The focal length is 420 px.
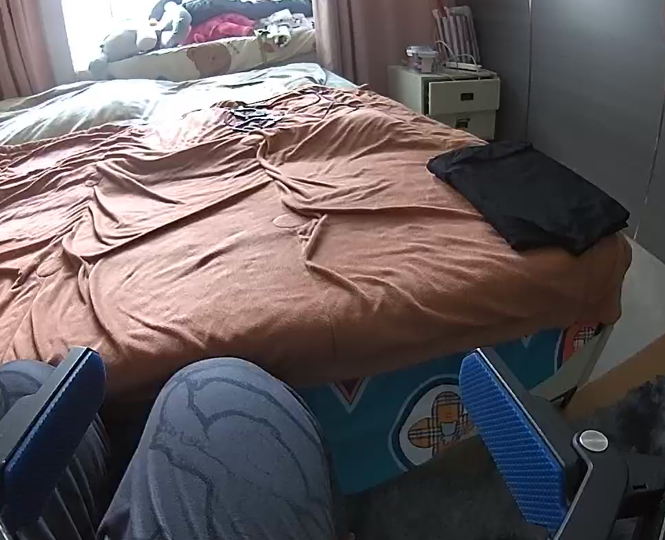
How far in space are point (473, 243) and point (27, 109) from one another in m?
1.552

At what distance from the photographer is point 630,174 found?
4.326 ft

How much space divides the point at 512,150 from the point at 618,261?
257 millimetres

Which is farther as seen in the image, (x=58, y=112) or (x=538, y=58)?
(x=538, y=58)

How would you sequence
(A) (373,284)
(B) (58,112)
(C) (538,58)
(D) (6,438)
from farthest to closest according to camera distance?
(C) (538,58) > (B) (58,112) > (A) (373,284) > (D) (6,438)

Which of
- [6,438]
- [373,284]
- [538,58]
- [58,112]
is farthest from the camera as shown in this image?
[538,58]

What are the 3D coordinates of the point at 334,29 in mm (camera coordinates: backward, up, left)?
(-1743, 1071, -33)

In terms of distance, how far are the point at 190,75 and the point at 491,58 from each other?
55.33 inches

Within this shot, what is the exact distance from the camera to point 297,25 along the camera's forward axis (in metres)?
1.863

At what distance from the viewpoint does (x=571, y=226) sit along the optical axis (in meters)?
0.429

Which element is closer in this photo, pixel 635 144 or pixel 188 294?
pixel 188 294

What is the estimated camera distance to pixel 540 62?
1548mm

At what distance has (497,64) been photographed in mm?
1798

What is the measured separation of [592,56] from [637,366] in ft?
3.947

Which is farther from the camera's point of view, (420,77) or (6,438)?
(420,77)

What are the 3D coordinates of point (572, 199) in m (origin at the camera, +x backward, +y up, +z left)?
(-0.476, 0.080, -0.300)

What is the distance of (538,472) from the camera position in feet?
0.240

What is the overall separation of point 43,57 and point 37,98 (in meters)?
0.205

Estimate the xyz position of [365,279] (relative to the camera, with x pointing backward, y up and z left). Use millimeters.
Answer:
(-389, -9, -29)

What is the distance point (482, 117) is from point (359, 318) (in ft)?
5.998

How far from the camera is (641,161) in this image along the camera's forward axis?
4.094 feet

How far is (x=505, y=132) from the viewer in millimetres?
1915

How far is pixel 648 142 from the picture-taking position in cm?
119.7
